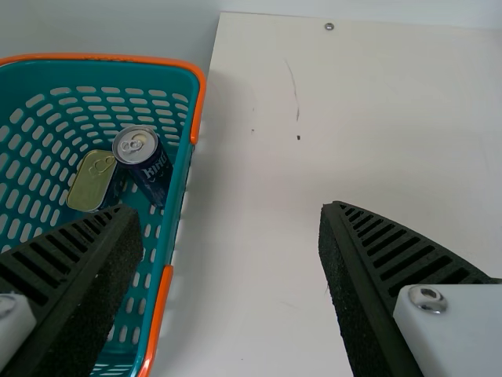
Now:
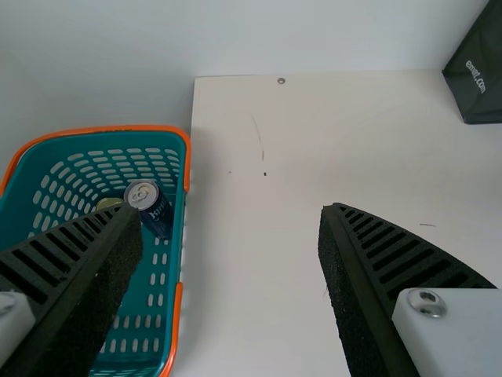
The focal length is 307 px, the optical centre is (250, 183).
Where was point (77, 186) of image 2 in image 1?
[61, 130]
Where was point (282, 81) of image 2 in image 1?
[330, 27]
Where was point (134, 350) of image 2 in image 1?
[109, 339]
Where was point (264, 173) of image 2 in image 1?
[297, 137]
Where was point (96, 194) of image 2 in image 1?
[86, 144]
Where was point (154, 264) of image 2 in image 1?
[146, 237]
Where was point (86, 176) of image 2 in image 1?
[74, 119]
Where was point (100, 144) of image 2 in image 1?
[92, 78]
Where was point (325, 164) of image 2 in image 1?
[378, 134]
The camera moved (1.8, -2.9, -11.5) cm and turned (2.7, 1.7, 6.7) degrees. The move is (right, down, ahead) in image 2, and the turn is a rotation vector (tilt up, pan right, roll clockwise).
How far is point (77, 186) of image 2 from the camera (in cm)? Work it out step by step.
In image 1: (61, 130)
Lens distortion: small
With the camera's turn undone = (61, 130) rotated by (-2.7, -1.7, -6.7) degrees = (45, 167)
Shift in x = 45 - 77 = -32 px
Pixels from centre = 45 - 250 = -205 px
Depth = (focal length × move right - pixels from centre × move ahead) / shift = (307 × 1.8 - (-205) × (-11.5)) / (-32) = (552.6 - 2357.5) / (-32) = -1804.9 / (-32) = 56.4 cm
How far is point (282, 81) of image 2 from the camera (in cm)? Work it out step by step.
In image 1: (330, 27)
Lens distortion: small
With the camera's turn undone = (330, 27) rotated by (-2.7, -1.7, -6.7) degrees = (301, 38)
Shift in y = 38 - 81 = -43 px
Pixels from centre = 38 - 183 = -145 px
Depth = (focal length × move down - pixels from centre × move ahead) / shift = (307 × (-2.9) - (-145) × (-11.5)) / (-43) = (-890.3 - 1667.5) / (-43) = -2557.8 / (-43) = 59.5 cm
